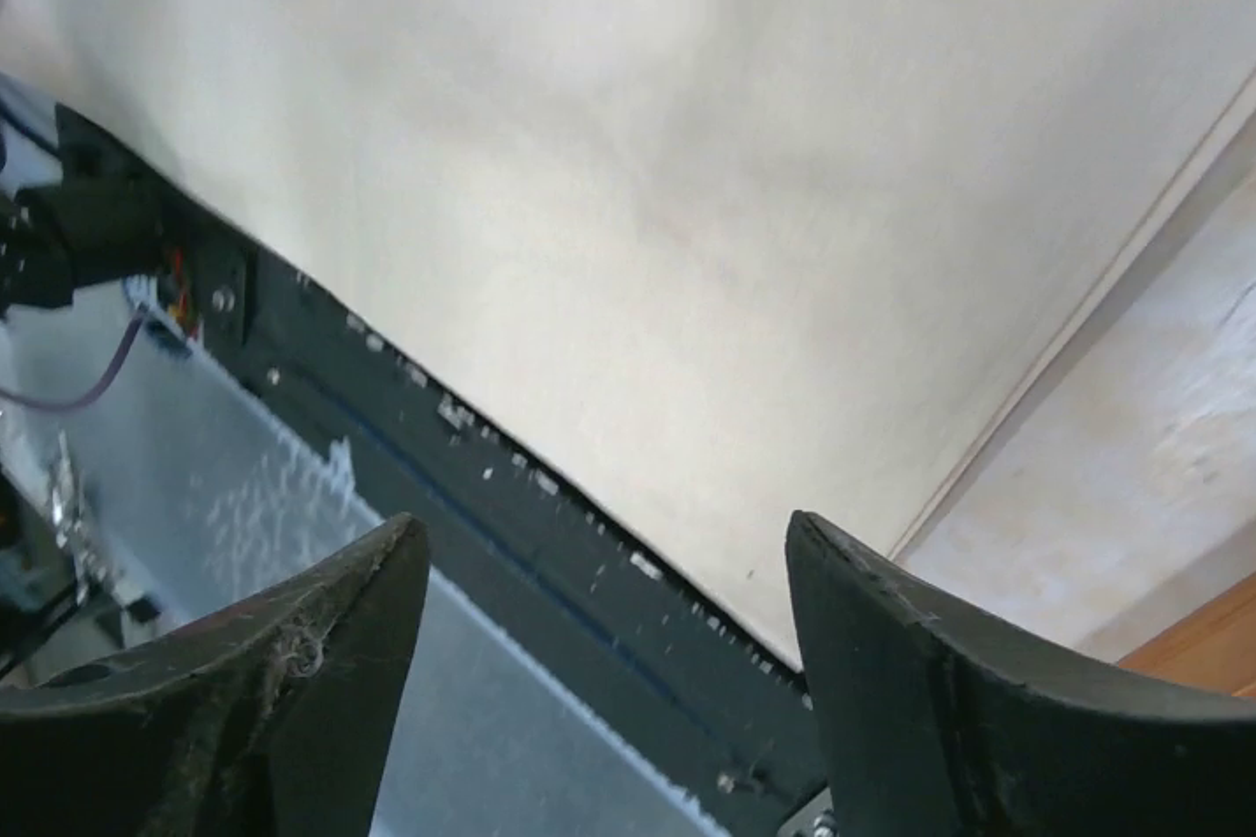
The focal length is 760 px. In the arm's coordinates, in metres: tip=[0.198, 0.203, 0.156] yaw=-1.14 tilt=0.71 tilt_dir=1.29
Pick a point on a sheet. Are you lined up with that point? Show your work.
Sheet: at (737, 225)
Going straight down, the gripper lands at: (846, 333)
Offset right in the picture: about -0.042 m
Offset up in the picture: about 0.033 m
Picture right, in the arm's axes = (cos(yaw), sin(yaw)) = (cos(-1.14), sin(-1.14)) = (0.418, -0.909)
Picture up, in the arm's axes = (-sin(yaw), cos(yaw)) = (0.909, 0.418)
Move = offset right * picture right + offset up * picture up = -0.042 * (0.418, -0.909) + 0.033 * (0.909, 0.418) = (0.012, 0.052) m
Target = tip + move = (0.198, 0.203) + (0.012, 0.052) = (0.210, 0.255) m
Length of the move = sqrt(0.012^2 + 0.052^2) = 0.053 m
Lined up (within 0.02 m)? 0.053 >= 0.02, so no
